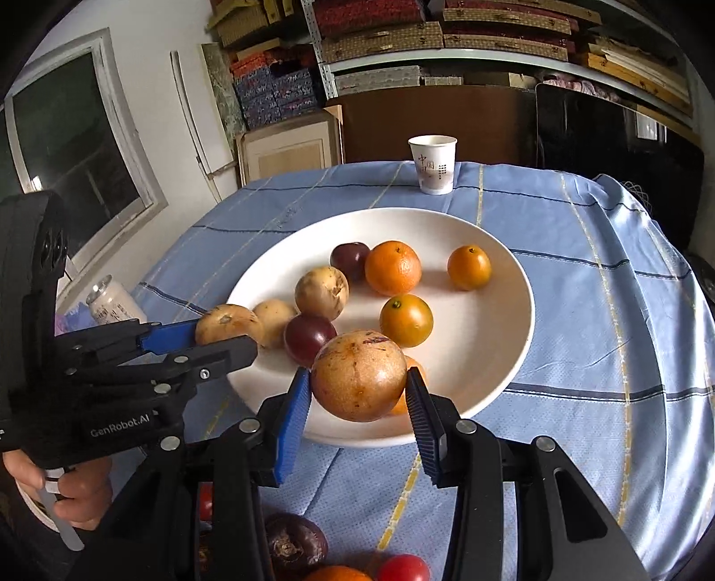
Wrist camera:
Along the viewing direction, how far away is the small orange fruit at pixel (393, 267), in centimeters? about 21.4 centimeters
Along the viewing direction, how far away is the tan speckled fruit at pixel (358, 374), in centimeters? about 10.8 centimeters
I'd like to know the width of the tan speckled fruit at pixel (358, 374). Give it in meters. about 0.040 meters
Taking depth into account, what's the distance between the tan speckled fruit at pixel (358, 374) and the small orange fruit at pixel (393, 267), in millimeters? about 123 millimeters
